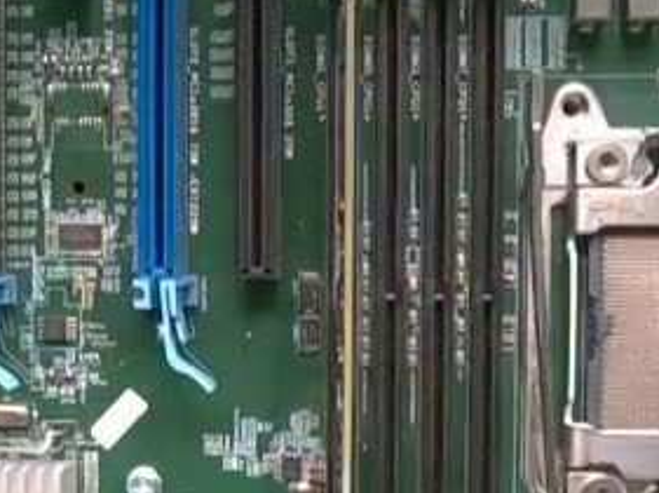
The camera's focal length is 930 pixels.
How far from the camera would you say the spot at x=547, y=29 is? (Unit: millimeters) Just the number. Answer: 201
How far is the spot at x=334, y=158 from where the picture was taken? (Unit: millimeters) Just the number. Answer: 197
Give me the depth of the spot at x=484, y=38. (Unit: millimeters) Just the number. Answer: 198
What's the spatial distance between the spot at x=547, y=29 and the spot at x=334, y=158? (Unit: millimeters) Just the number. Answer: 53
